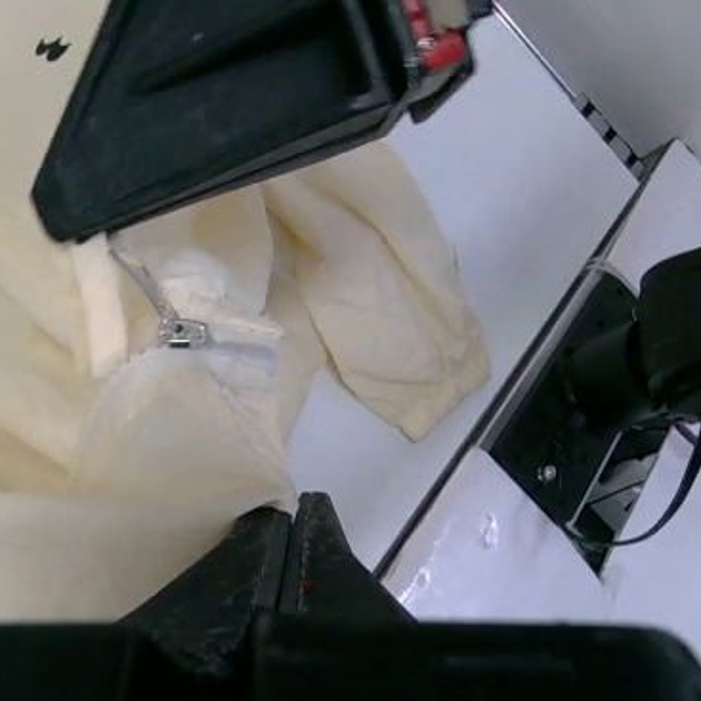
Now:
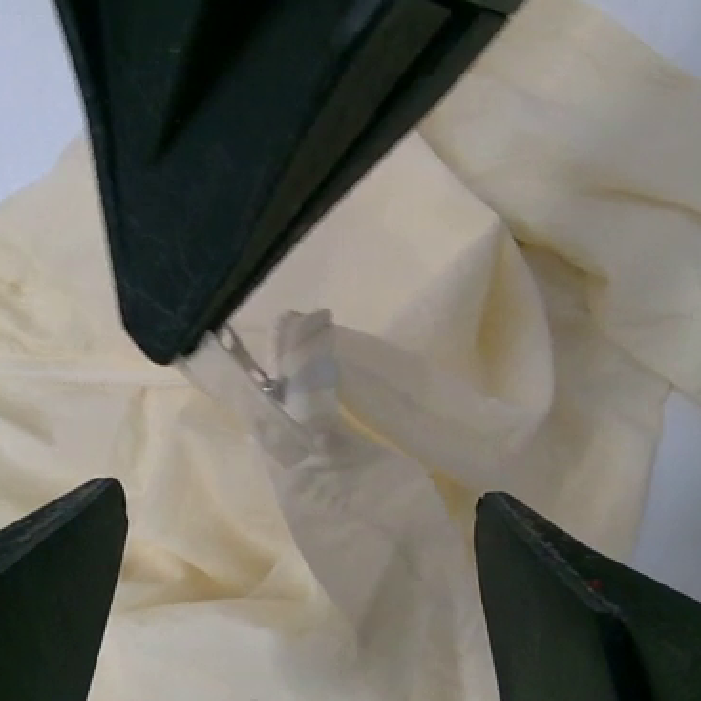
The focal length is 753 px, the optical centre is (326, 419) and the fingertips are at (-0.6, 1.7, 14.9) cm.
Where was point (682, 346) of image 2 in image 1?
[350, 331]
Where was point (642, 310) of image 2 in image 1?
[335, 292]
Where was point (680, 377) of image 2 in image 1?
[340, 355]
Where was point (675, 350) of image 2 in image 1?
[344, 332]
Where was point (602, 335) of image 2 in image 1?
[300, 299]
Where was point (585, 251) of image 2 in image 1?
[315, 232]
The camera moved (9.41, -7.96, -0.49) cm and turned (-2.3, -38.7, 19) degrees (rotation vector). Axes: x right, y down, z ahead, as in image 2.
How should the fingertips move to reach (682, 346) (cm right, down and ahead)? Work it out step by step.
Same point in image 1: (350, 331)
Lens distortion: small
With the camera's turn undone = (350, 331) rotated by (2.3, 38.7, -19) degrees = (906, 162)
Parallax in x = 906 − 682 = 224 px
Pixels from centre = 906 − 326 = 580 px
Depth = (focal length × move right − pixels from centre × move ahead) / parallax = (753 × 9.41 − 580 × (-0.49)) / 224 = (7085.73 − (-284.2)) / 224 = 7369.93 / 224 = 32.9 cm
Right of the camera = (x − centre x) × depth / focal length = (682 − 326) × 32.9 / 753 = 15.6 cm
Down from the camera = (y − centre y) × depth / focal length = (346 − 419) × 32.9 / 753 = -3.2 cm
From the fingertips = (right, down, depth) − fingertips = (15.6, -3.2, 32.9) − (-0.6, 1.7, 14.9) = (16.2, -4.9, 18.0) cm
Between the fingers? no
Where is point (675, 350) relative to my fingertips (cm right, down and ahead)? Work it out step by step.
Same point in image 1: (344, 332)
Lens distortion: small
With the camera's turn undone = (344, 332) rotated by (2.3, 38.7, -19) degrees = (897, 167)
Parallax in x = 897 − 675 = 222 px
Pixels from centre = 897 − 326 = 571 px
Depth = (focal length × move right − pixels from centre × move ahead) / parallax = (753 × 9.41 − 571 × (-0.49)) / 222 = (7085.73 − (-279.79)) / 222 = 7365.52 / 222 = 33.2 cm
Right of the camera = (x − centre x) × depth / focal length = (675 − 326) × 33.2 / 753 = 15.4 cm
Down from the camera = (y − centre y) × depth / focal length = (350 − 419) × 33.2 / 753 = -3.0 cm
From the fingertips = (right, down, depth) − fingertips = (15.4, -3.0, 33.2) − (-0.6, 1.7, 14.9) = (16.0, -4.7, 18.3) cm
Between the fingers? no
